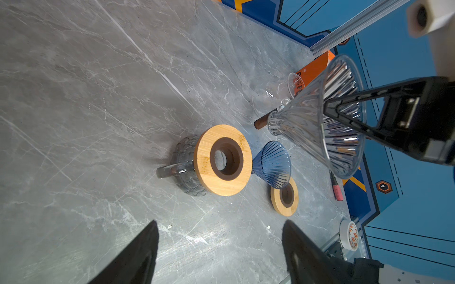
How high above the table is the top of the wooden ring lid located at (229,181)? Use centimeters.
11.0 cm.
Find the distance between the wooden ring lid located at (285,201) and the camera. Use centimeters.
42.4 cm.
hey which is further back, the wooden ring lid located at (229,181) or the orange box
The orange box.
